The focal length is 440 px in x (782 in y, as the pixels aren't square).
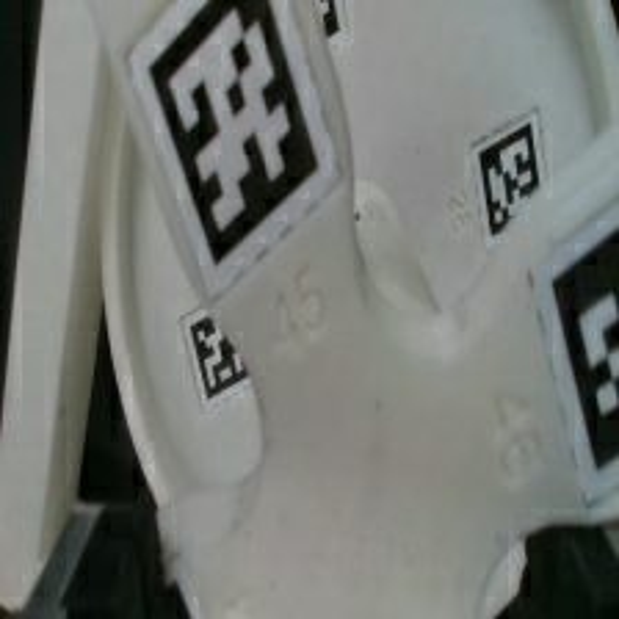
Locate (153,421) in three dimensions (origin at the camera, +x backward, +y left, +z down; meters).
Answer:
(-0.180, 0.066, 0.027)

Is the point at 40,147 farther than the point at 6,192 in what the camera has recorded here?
No

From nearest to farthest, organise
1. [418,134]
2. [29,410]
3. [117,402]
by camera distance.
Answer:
[418,134] → [29,410] → [117,402]

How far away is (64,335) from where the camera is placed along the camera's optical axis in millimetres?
167

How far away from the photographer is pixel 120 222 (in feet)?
0.570

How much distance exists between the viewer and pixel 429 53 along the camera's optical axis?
160mm

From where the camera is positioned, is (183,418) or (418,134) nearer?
(418,134)

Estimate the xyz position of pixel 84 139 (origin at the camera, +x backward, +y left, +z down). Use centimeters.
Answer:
(-15.5, 8.1, -3.3)

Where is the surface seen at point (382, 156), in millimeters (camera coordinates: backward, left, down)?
(-151, -24, -29)

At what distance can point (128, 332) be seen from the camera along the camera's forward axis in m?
0.183

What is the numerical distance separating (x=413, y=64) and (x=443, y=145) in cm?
2.0

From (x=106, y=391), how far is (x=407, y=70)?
15.0 centimetres

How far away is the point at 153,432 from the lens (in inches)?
7.02

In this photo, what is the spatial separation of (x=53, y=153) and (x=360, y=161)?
10.8 cm

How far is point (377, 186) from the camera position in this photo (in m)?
0.153

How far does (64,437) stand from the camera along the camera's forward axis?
0.180 metres

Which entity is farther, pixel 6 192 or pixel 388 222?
pixel 6 192

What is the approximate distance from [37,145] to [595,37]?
198 millimetres

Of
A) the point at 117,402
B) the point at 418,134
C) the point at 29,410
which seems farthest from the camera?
the point at 117,402

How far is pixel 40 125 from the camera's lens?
15.3cm

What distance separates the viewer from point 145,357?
0.616 ft

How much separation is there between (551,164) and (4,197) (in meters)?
0.217

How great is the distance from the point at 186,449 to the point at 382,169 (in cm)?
9.6
